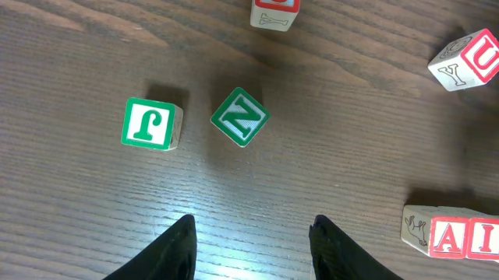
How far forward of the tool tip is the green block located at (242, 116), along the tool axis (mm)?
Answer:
83 mm
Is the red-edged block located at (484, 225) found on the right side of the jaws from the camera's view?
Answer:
yes
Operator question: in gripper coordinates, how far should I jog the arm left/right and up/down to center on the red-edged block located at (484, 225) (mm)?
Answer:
right by 170 mm, down by 64 mm
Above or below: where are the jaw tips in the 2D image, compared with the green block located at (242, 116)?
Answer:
below
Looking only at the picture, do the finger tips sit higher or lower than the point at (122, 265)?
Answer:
higher
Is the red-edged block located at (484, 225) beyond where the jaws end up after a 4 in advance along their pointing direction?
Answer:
no
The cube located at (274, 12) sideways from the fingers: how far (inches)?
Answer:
right by 0.6 in
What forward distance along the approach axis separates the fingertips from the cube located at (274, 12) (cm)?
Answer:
11.8 cm
